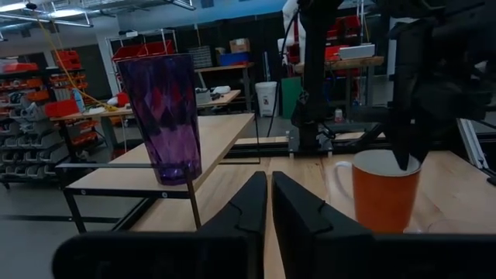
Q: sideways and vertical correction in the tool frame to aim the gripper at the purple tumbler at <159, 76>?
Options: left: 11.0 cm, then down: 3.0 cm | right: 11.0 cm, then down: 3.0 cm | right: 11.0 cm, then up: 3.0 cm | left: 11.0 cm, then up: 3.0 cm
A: left: 11.0 cm, then up: 3.0 cm
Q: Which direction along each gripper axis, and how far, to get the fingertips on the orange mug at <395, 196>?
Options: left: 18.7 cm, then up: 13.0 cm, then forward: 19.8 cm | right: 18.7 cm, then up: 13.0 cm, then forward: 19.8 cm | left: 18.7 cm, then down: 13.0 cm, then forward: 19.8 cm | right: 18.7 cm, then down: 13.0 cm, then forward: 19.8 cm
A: right: 18.7 cm, then down: 13.0 cm, then forward: 19.8 cm
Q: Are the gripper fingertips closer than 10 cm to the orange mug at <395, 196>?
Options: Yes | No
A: No
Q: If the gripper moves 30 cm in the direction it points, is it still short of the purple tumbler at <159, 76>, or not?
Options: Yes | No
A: No
